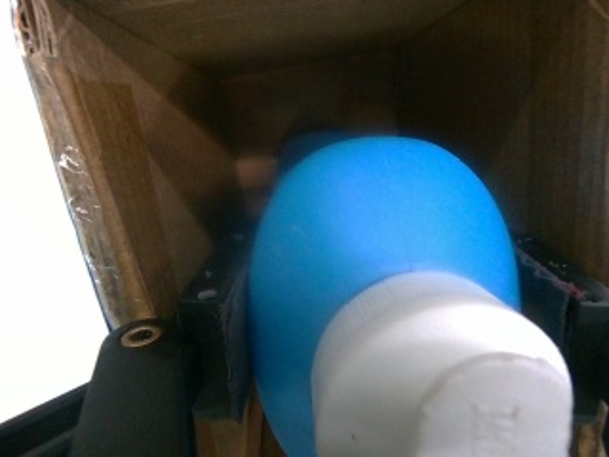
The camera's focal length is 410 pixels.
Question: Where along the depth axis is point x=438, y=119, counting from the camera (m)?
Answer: Maybe 0.158 m.

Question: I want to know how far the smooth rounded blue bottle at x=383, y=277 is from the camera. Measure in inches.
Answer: Around 2.6 in.

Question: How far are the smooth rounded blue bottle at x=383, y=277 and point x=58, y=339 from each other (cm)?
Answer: ~26.9 cm

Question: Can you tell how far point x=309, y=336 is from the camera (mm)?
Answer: Close to 71 mm.

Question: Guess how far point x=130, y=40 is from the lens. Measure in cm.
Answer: It's about 9.5 cm away.

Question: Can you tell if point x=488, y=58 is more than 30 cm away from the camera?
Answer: No.

